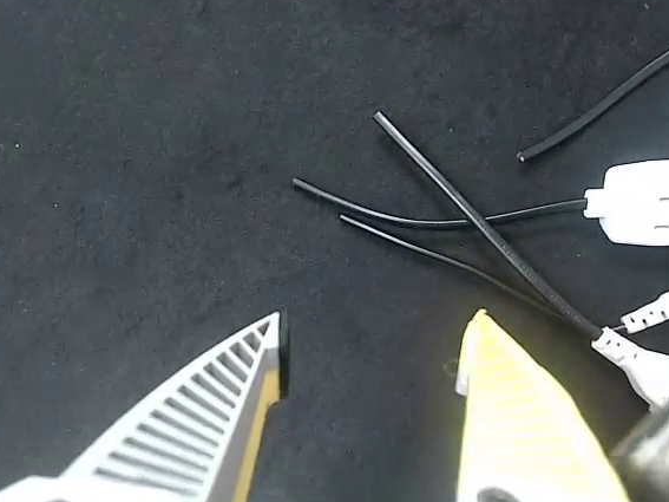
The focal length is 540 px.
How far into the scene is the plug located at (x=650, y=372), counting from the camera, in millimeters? 209 millimeters
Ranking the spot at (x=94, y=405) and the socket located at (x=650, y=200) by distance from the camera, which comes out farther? the spot at (x=94, y=405)
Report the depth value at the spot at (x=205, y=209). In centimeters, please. 25.5 centimeters
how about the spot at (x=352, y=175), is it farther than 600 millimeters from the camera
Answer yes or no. no
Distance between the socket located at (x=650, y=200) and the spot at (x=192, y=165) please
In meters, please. 0.196 meters
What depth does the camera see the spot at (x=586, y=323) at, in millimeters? 219 millimeters
